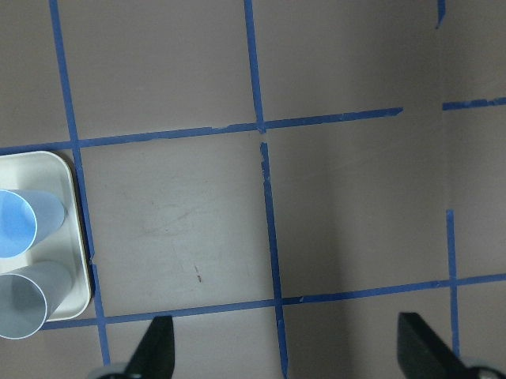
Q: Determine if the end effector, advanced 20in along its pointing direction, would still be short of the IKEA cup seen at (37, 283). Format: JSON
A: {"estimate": false}
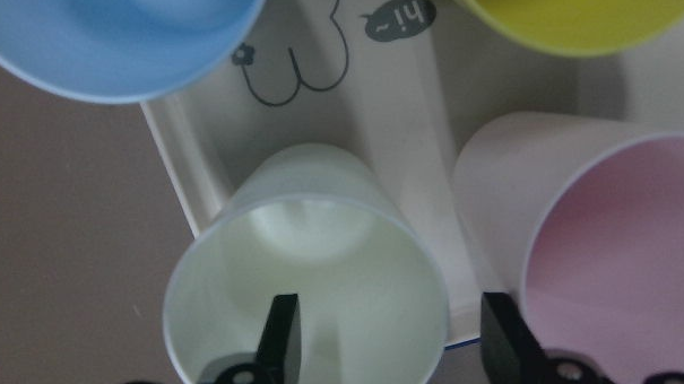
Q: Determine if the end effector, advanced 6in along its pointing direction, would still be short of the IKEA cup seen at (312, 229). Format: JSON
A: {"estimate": false}
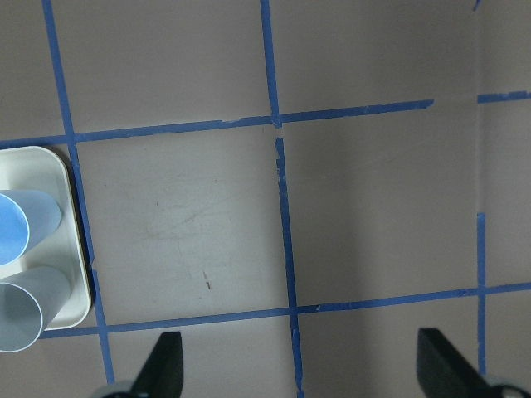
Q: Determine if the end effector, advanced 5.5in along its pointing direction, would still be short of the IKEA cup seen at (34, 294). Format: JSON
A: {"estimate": true}
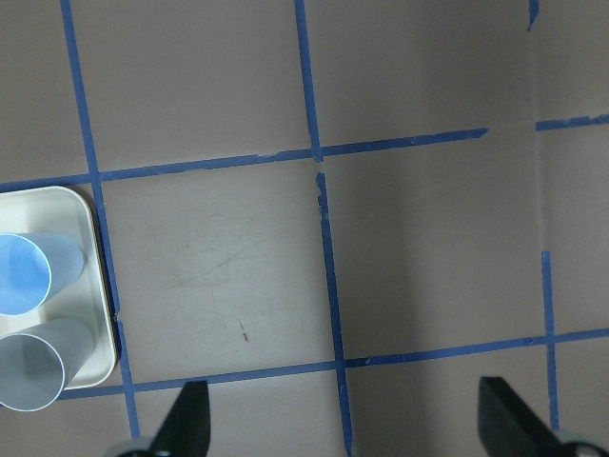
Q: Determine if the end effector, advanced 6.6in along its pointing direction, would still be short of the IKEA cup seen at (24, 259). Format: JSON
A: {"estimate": true}
